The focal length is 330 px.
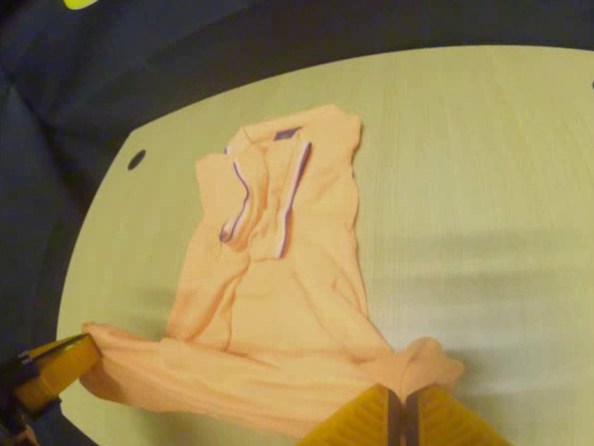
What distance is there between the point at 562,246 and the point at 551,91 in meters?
0.271

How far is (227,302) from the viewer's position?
30.3 cm

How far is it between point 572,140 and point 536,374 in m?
0.281

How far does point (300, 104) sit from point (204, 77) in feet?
0.939

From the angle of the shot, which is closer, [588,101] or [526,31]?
[588,101]

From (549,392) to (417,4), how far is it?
0.591m

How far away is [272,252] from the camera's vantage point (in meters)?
0.304

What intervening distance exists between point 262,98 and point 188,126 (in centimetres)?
17.1

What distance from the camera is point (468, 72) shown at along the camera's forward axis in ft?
1.224

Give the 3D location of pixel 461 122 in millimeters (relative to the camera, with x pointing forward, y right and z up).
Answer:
(320, 181, 138)

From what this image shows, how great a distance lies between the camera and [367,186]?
0.320 meters

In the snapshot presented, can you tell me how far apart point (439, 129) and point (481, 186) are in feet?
0.349

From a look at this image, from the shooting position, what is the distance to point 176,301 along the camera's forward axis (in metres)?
0.323

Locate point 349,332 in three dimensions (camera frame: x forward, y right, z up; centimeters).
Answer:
(23.8, 3.8, -9.8)

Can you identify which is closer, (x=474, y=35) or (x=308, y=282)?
(x=308, y=282)

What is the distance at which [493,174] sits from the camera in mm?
263

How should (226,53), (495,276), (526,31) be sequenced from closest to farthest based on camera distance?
(495,276)
(526,31)
(226,53)

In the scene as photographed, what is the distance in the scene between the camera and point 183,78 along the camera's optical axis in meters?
0.609

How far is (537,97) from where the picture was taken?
0.964 ft

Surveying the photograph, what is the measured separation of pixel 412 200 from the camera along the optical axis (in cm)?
28.7

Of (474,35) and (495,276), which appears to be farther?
(474,35)

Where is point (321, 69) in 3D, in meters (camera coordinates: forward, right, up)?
(0.524, 0.023, 0.316)

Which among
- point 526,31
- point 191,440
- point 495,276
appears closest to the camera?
point 495,276
